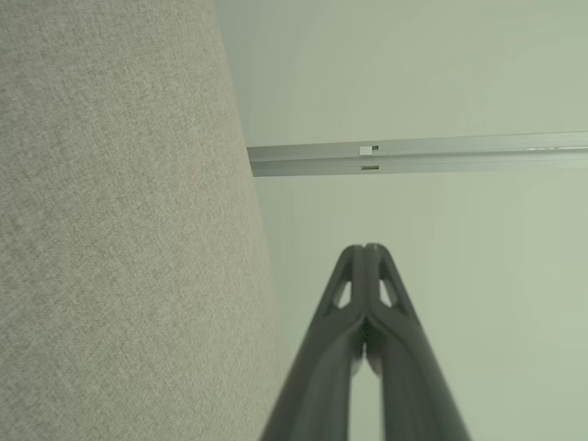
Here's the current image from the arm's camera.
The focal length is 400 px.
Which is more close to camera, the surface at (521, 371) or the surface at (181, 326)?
Pretty sure it's the surface at (181, 326).
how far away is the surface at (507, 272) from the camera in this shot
Estimated at 84.6cm.
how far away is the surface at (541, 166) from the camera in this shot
It's roughly 71.3cm from the lens.
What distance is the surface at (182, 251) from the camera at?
That's 28.9cm.
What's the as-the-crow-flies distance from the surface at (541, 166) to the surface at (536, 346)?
roughly 51.8cm
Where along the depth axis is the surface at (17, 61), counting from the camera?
Approximately 17.3cm.
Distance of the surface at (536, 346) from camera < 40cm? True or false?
False.
